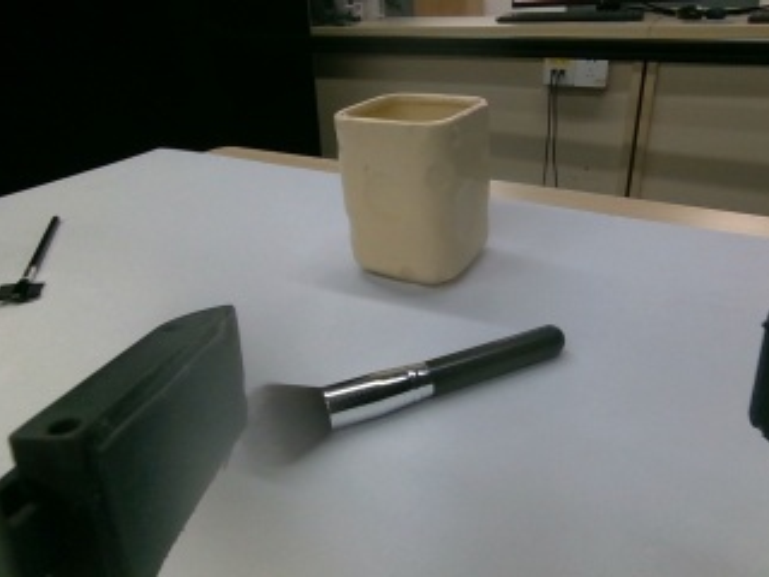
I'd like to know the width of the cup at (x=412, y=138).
roughly 9.4 cm
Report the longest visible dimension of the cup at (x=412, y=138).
13.2 cm, roughly.
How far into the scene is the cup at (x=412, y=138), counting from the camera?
Depth: 29.6 cm.
